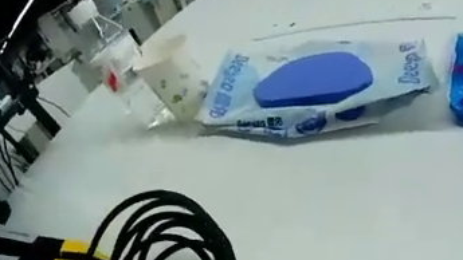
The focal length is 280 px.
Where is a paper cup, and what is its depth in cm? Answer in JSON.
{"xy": [167, 67], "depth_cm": 25.9}
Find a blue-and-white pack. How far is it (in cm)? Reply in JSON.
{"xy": [306, 89], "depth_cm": 22.7}
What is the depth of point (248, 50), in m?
0.382
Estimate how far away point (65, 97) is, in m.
1.781
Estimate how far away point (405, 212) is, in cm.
13.6
